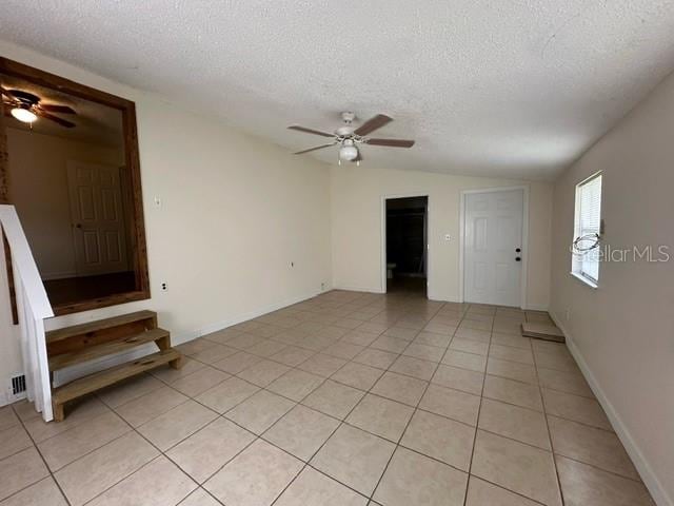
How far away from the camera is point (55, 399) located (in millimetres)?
2025

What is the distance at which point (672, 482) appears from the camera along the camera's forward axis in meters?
1.28

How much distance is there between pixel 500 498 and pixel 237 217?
3.92 meters

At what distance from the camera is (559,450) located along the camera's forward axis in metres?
1.71

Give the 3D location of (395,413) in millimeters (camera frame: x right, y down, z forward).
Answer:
(430, 1181, 2086)

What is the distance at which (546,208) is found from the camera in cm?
439

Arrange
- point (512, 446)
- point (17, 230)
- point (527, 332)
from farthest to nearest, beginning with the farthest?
point (527, 332)
point (17, 230)
point (512, 446)

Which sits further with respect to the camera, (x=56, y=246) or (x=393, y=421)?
(x=56, y=246)

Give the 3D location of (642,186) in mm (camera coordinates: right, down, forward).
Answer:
(1756, -384, 1628)

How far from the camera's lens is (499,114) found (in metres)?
2.02

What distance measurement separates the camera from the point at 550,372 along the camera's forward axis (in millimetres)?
2637

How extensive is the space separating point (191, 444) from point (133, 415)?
2.14 feet

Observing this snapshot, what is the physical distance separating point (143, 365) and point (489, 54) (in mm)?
3355

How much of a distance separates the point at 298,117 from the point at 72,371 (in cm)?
314

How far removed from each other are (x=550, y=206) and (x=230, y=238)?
190 inches

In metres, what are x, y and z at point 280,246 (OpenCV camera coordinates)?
(-0.97, -0.12, 4.88)

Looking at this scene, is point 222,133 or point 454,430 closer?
point 454,430

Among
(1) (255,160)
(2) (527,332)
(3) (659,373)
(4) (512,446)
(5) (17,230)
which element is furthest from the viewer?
(1) (255,160)

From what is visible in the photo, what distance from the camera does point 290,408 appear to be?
217cm

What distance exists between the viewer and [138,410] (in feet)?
7.11

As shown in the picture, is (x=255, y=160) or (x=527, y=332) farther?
(x=255, y=160)

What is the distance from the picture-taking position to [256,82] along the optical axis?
2.18 m

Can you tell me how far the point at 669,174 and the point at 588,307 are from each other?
1.63 m
